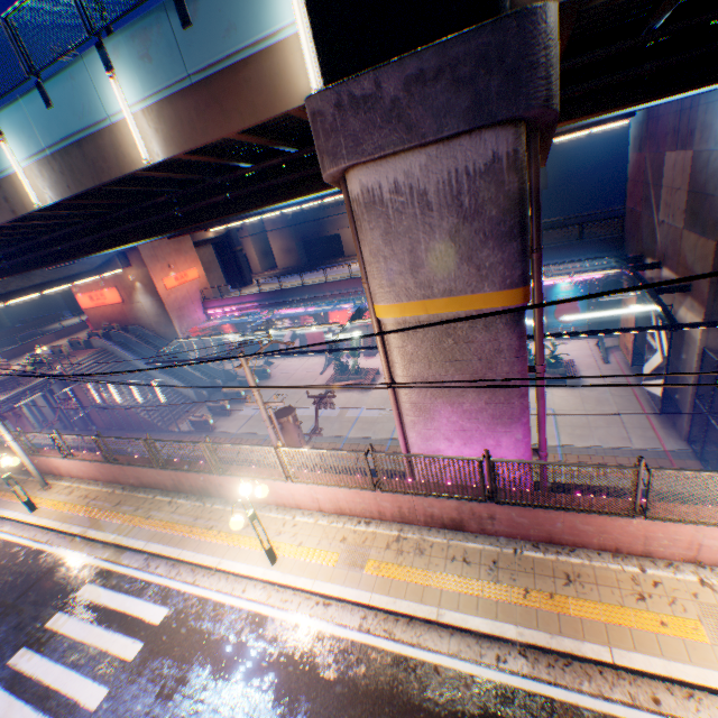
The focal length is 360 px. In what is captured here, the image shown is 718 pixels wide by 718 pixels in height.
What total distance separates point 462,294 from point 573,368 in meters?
19.5

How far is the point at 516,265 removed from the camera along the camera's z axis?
22.3ft

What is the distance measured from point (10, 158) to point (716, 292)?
956 inches

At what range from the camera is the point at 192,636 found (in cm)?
773

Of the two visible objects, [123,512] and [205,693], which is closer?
[205,693]

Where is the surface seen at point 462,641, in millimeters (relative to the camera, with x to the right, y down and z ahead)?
(1881, 5115, 6508)

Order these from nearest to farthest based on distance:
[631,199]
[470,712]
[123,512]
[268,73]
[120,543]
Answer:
[470,712], [268,73], [120,543], [123,512], [631,199]

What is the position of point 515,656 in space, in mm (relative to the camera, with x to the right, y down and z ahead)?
(2672, 5085, 6129)

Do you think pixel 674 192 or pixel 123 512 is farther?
pixel 674 192

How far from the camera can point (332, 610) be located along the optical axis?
296 inches

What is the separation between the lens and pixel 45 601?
9.45 m

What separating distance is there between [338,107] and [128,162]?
6.48 meters

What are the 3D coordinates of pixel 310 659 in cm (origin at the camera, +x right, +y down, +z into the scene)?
(-93, 571, 683)

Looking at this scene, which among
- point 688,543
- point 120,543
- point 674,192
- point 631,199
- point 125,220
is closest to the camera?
point 688,543

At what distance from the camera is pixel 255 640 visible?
24.2 feet

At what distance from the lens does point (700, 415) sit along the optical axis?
1580 cm

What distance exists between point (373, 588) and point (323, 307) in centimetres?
2002

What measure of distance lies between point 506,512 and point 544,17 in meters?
8.47

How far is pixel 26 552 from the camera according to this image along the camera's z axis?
11.4 m

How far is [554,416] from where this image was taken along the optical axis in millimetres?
20078

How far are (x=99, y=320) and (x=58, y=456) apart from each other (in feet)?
104

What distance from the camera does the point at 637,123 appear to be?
1980cm

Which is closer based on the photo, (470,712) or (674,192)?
(470,712)
